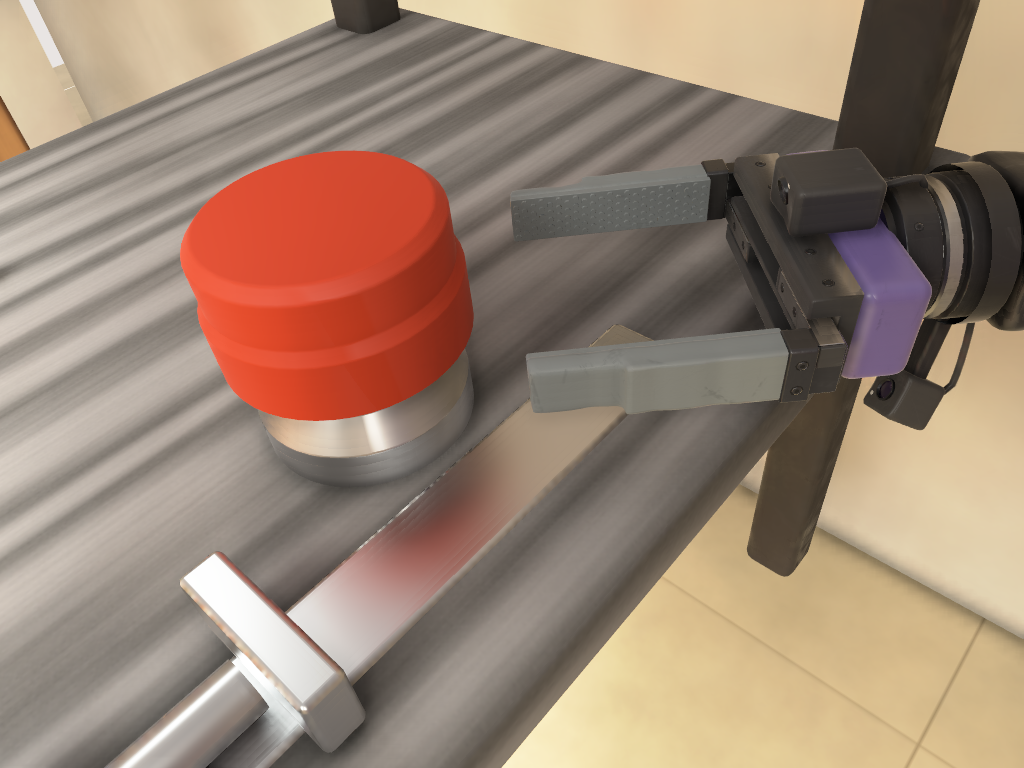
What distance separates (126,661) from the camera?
29.7 centimetres

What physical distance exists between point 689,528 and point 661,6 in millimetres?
759

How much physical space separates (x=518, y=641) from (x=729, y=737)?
2.873 feet

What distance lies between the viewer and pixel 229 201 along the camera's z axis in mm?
317

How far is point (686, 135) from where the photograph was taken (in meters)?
0.546

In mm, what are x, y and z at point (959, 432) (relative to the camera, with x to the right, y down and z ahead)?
(551, 60, 967)

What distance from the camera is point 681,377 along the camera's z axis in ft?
0.967

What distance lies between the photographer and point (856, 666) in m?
1.083

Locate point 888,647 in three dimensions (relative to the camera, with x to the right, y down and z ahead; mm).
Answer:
(526, 368, 1098)

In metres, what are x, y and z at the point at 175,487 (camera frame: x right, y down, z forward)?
(-0.153, 0.047, 0.357)

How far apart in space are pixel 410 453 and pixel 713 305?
0.182 meters

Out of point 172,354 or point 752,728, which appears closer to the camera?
point 172,354

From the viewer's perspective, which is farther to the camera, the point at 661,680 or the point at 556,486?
the point at 661,680

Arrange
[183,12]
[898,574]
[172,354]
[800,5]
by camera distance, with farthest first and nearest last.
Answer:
[183,12], [898,574], [800,5], [172,354]

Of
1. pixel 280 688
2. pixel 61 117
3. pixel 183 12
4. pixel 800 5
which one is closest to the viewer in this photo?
pixel 280 688

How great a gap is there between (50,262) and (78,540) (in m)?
0.242

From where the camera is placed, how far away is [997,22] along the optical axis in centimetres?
69.5

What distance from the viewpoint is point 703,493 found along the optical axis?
34.2cm

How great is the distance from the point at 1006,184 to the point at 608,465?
197 mm

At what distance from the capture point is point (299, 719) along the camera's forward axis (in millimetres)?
252

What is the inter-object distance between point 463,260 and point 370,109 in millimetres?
349

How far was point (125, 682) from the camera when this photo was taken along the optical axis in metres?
0.291
